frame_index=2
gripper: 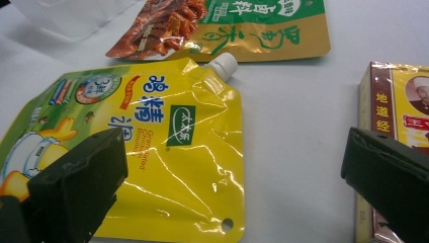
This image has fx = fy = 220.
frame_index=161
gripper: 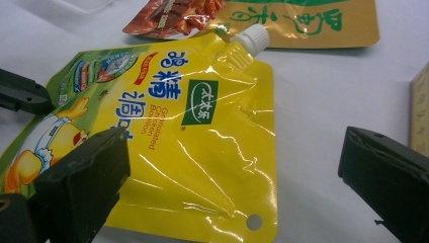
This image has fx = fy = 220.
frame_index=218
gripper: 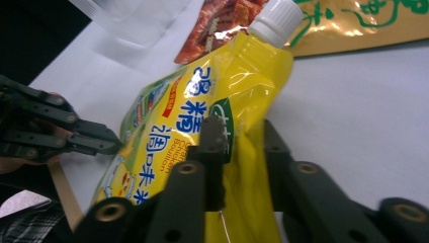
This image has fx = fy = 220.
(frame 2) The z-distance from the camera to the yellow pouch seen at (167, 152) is 0.153 m.
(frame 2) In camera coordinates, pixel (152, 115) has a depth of 0.165 m.
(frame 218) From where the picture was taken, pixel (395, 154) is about 0.118 m away.
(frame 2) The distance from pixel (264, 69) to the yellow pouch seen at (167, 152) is 0.116 m.
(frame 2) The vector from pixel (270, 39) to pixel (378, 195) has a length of 0.182 m.
